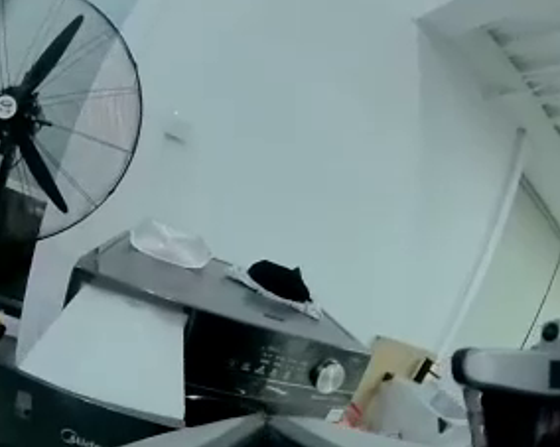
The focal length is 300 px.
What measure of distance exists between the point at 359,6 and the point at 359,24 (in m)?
0.103

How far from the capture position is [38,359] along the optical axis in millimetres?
230

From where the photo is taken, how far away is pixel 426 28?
4.864ft

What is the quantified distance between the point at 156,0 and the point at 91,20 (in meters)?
0.439

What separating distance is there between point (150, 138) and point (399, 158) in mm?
1172

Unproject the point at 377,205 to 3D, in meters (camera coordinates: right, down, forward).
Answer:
(0.486, -0.094, 1.464)

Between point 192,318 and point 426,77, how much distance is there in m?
1.713

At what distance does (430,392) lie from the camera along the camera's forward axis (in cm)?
153.6

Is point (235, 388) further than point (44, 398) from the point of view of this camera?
Yes

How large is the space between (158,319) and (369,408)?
1.699 metres

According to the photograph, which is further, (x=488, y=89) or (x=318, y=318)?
(x=488, y=89)

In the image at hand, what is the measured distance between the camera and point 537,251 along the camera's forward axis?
224.7cm

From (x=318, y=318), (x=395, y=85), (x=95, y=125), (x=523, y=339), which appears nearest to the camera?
(x=318, y=318)

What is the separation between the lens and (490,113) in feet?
5.604

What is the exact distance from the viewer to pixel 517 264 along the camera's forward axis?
213.2 centimetres

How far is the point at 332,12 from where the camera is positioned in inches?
51.04

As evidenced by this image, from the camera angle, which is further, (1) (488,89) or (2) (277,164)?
(1) (488,89)

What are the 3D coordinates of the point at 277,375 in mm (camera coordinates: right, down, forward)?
(-4, 277, 497)

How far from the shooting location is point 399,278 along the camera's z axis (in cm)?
155.9

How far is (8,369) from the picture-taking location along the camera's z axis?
17.3 centimetres

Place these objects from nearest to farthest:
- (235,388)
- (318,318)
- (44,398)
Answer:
(44,398), (235,388), (318,318)

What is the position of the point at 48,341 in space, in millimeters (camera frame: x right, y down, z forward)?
(-265, 128, 266)

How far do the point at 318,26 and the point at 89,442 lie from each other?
159.6cm
